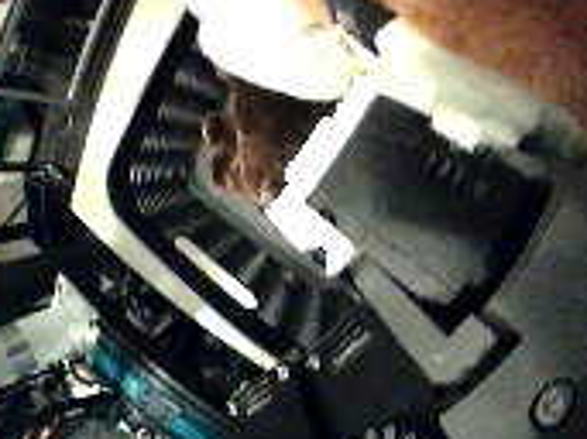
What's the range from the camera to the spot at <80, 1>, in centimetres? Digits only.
97.7

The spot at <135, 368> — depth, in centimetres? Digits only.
37.3

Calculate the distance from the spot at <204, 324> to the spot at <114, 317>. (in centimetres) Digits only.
18.0

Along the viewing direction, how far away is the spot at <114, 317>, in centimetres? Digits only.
39.2

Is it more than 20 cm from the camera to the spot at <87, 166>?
Yes

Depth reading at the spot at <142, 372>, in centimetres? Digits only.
37.0

